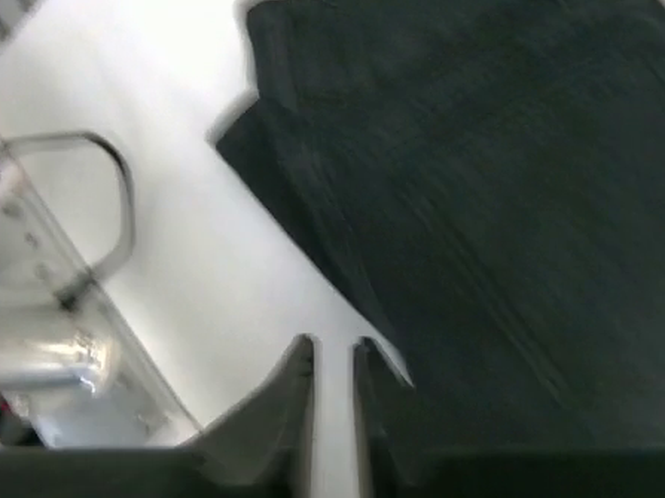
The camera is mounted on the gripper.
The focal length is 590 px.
> distance from camera to pixel (414, 266)? Measure in centimeters. Write numbers in words.
thirty centimetres
> Give me the depth of pixel (563, 275). Measure in centimeters. Write numbers in words.
twenty-eight centimetres
> Depth estimate for pixel (207, 241), please. Measure in centimeters. Write numbers in words.
thirty-five centimetres
> At what distance from the camera does pixel (415, 379) appear? Measure in centimeters. Write numbers in words.
twenty-nine centimetres
> How far does pixel (383, 260) lie from the point of view of this shot? Measure in centimeters. Write numbers in words.
thirty-one centimetres
> In this picture, how far from the camera is pixel (64, 418)? Measure in centimeters. Write numbers in words.
thirty-four centimetres
